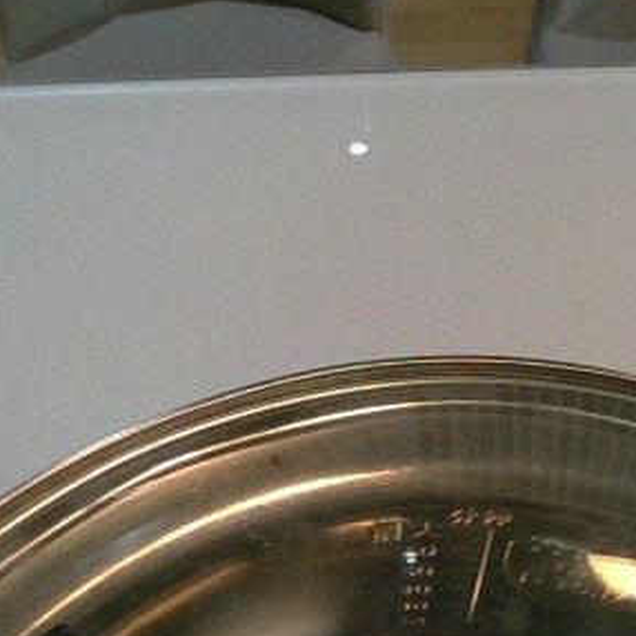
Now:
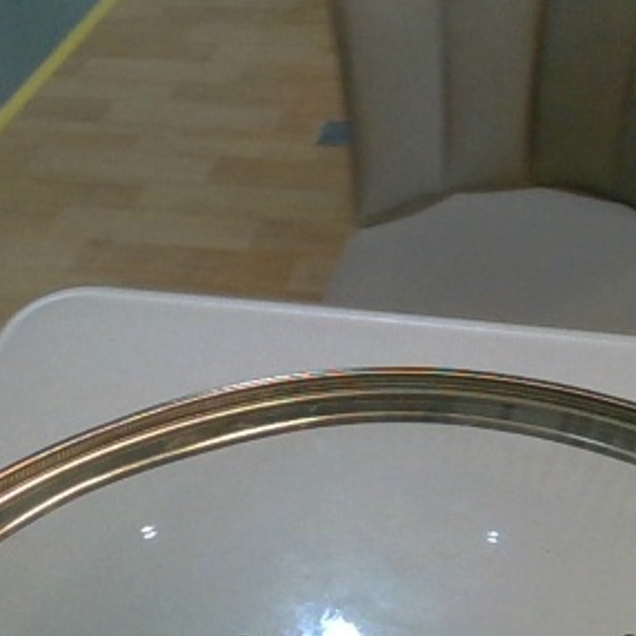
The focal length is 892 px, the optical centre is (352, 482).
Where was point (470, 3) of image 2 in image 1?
out of view
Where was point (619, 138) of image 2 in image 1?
out of view
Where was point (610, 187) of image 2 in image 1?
out of view
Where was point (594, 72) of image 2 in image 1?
out of view
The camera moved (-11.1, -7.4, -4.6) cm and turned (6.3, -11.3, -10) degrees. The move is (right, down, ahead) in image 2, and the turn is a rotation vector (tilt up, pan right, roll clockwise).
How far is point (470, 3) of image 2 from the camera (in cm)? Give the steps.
Same point in image 1: out of view, so can't triangulate
Estimated depth: about 104.0 cm
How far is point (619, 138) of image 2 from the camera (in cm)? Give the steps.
Same point in image 1: out of view, so can't triangulate
Estimated depth: about 110.9 cm
